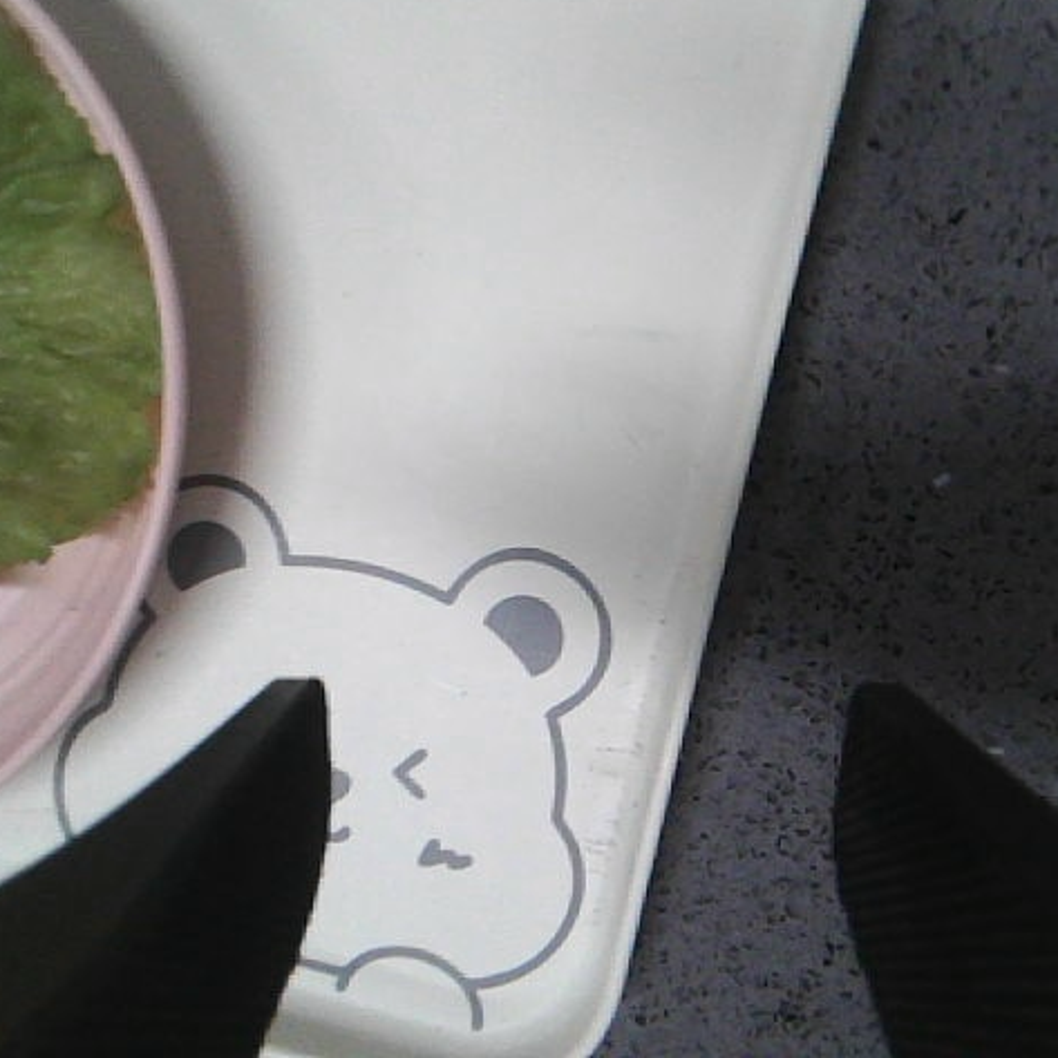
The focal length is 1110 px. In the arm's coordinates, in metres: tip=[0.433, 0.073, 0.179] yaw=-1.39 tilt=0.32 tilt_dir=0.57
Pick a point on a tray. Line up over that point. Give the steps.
Tray: pixel (486, 229)
Where the gripper would land: (648, 602)
Gap right in the picture ≈ -0.034 m
Gap up in the picture ≈ 0.074 m
Picture right, in the arm's axes = (cos(yaw), sin(yaw)) = (cos(-1.39), sin(-1.39)) = (0.180, -0.984)
Picture up, in the arm's axes = (-sin(yaw), cos(yaw)) = (0.984, 0.180)
Move = gap right * picture right + gap up * picture up = -0.034 * (0.180, -0.984) + 0.074 * (0.984, 0.180) = (0.067, 0.047) m
Target = tip + move = (0.433, 0.073) + (0.067, 0.047) = (0.500, 0.120) m
Length of the move = sqrt(0.067^2 + 0.047^2) = 0.082 m
Already lined up (within 0.02 m)? 0.082 >= 0.02, so no
